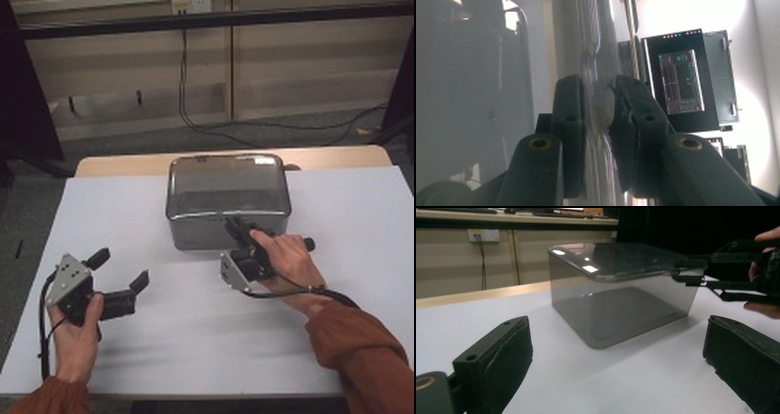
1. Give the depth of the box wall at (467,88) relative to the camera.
191 millimetres.
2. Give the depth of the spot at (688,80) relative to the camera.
1715 millimetres.
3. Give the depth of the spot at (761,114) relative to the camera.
3882 millimetres.
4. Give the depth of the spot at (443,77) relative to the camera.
168 millimetres.
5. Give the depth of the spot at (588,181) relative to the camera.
85 millimetres.
